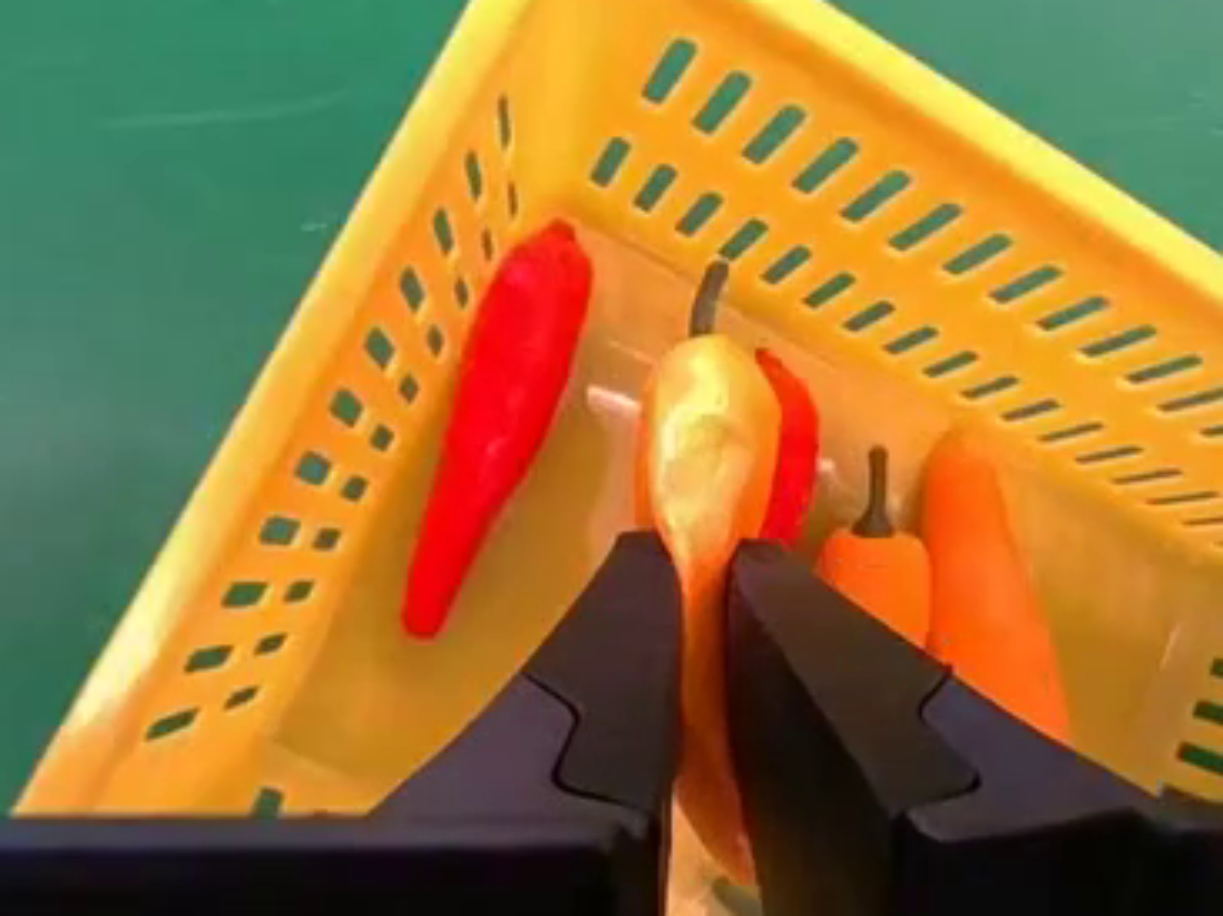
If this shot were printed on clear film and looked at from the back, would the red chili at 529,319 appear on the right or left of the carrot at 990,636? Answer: right
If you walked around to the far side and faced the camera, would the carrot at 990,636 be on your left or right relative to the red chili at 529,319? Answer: left
